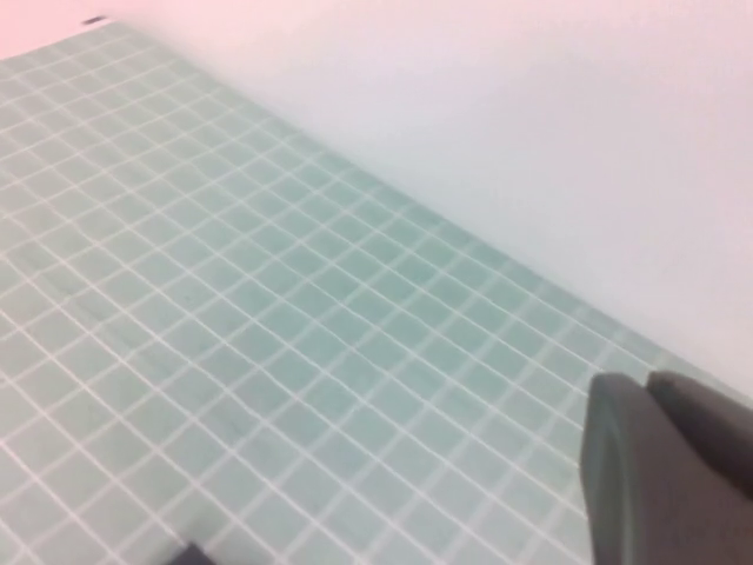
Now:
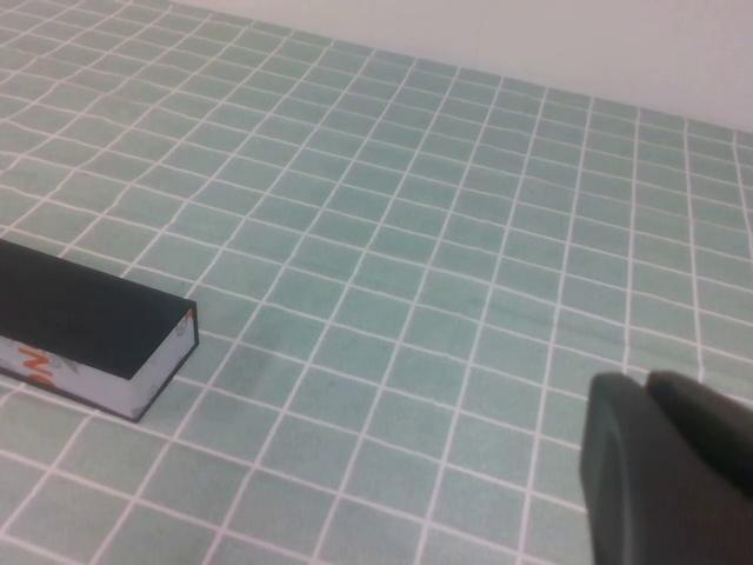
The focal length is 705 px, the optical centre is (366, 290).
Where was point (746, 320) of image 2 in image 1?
out of view
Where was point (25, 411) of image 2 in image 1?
out of view
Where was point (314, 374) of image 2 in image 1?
out of view
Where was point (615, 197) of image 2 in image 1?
out of view
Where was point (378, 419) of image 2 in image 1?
out of view
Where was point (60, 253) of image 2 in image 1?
out of view
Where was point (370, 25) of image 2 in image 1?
[625, 306]
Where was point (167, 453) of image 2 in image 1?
out of view
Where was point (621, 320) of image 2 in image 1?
out of view
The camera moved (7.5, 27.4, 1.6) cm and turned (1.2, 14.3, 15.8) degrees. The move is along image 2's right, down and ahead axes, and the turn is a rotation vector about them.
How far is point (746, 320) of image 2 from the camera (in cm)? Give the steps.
Match in image 1: out of view, so can't triangulate
Depth ≈ 50.8 cm
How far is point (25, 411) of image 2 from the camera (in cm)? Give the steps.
Match in image 1: out of view, so can't triangulate
Depth ≈ 38.7 cm
